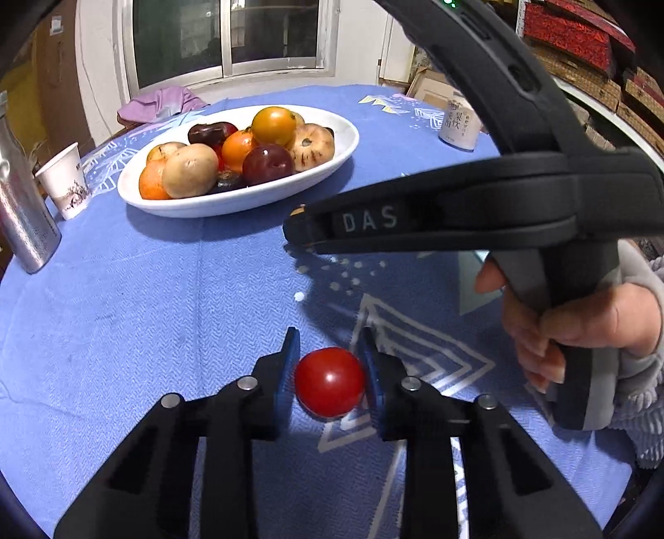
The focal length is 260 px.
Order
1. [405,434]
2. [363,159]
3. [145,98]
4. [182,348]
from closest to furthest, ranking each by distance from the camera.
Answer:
[405,434] < [182,348] < [363,159] < [145,98]

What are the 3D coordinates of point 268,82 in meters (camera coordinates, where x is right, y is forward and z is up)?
(-0.315, 1.049, 1.009)

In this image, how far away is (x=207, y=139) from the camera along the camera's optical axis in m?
0.20

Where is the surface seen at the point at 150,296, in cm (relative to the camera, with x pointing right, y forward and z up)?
(-11.8, 13.9, -1.5)

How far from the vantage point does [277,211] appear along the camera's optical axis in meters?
0.20

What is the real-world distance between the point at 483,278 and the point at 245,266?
0.14m

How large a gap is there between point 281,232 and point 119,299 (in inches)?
5.18

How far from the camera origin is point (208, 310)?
13.8cm

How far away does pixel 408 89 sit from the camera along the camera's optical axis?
127.3cm

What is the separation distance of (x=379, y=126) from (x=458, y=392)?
384mm

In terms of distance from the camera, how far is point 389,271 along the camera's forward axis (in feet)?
0.54

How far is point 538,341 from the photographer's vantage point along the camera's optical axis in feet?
0.25

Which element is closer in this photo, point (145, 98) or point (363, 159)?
point (363, 159)

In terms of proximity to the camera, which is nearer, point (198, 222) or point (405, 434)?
point (405, 434)

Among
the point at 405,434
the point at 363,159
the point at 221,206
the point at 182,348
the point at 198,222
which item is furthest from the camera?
the point at 363,159

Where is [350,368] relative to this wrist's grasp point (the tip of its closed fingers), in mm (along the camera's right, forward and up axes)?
(9, -32, -4)

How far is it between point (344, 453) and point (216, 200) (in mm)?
159

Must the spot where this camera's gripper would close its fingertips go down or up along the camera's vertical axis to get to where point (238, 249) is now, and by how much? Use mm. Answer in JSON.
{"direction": "up", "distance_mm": 51}

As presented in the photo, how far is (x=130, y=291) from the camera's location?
140 millimetres

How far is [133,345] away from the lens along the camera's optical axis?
11.6 centimetres

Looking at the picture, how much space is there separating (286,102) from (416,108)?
0.28m

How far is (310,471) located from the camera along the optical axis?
0.09 metres

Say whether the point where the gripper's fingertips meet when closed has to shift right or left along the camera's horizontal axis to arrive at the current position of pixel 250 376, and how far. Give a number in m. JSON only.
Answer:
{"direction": "left", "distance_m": 0.028}

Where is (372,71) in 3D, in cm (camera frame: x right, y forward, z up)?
(26.5, 116.8, 121.3)

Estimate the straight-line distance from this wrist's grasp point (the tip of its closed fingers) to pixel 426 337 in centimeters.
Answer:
5.6

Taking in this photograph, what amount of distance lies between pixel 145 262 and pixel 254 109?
0.27m

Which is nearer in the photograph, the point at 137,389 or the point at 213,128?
the point at 137,389
